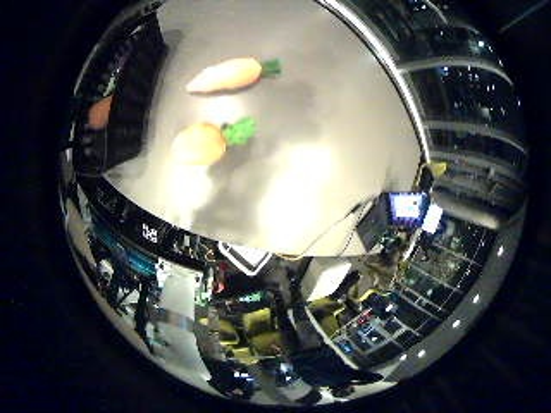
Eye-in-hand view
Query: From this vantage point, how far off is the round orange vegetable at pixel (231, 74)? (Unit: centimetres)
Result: 20.6
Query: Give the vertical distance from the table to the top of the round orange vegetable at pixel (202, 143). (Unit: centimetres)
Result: 8.8
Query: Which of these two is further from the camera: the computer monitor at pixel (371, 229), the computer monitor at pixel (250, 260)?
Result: computer monitor at pixel (250, 260)
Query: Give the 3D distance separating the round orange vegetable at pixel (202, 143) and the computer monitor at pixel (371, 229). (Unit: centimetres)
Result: 80.7
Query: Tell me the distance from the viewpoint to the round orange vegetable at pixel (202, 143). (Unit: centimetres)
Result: 19.2
